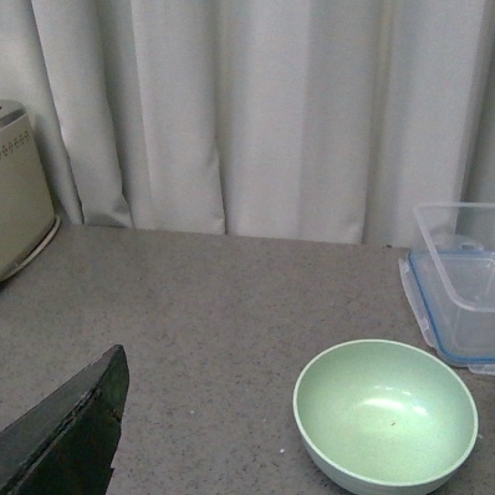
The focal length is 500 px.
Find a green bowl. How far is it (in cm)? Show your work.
Pixel: (384, 414)
Edges: (320, 353), (446, 479)
Apparent span = sqrt((446 - 320)**2 + (479 - 353)**2) = 178 px
Real span ~ 13.5 cm
Distance = focal length * real span / apparent span = 500 * 13.5 / 178 = 37.9 cm
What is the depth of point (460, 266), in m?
0.63
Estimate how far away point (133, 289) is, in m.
0.60
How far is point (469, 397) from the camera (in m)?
0.37
